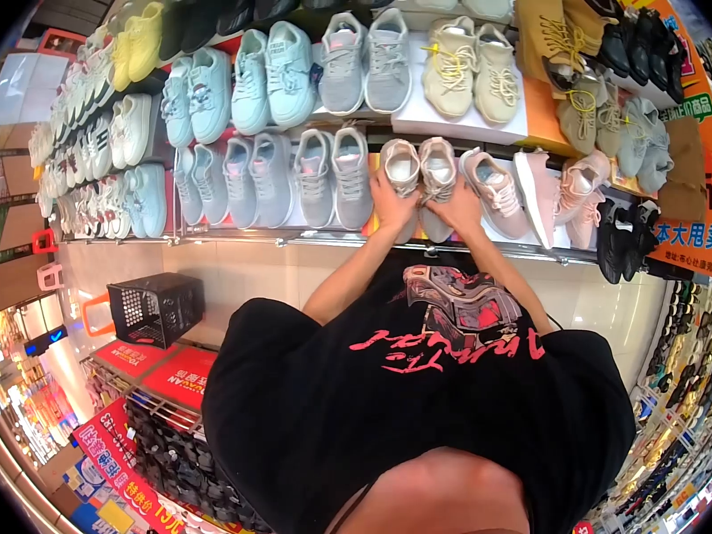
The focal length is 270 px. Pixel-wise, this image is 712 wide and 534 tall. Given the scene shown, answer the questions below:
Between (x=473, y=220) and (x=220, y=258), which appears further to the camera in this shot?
(x=220, y=258)

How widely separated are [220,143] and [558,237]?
3.078ft

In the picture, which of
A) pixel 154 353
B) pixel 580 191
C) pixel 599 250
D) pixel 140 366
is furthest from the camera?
pixel 154 353

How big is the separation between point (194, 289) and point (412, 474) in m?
1.79

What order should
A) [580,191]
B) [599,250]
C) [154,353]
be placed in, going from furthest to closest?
[154,353]
[599,250]
[580,191]

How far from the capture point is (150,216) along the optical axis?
0.69 meters

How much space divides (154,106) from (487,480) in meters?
1.05

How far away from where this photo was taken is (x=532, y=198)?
1.687 ft

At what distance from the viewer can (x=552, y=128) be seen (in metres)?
0.43

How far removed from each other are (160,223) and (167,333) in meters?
0.94

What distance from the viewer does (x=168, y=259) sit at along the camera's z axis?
1653mm

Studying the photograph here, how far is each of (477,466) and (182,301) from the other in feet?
5.72

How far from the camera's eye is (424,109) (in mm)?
477

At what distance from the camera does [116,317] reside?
3.946 ft

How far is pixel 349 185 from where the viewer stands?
0.58 metres

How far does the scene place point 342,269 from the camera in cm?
49.0

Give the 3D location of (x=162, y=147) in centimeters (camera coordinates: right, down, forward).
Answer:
(-63.0, -38.4, 65.7)

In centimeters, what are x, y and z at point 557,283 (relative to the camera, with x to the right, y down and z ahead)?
(114.2, 9.3, 125.1)

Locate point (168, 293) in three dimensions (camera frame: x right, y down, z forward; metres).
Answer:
(-1.092, 0.152, 1.316)

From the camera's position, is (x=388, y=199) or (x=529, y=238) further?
(x=529, y=238)

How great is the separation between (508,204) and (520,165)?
0.10 metres

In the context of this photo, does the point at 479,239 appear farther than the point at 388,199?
No

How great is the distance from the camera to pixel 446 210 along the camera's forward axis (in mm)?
518
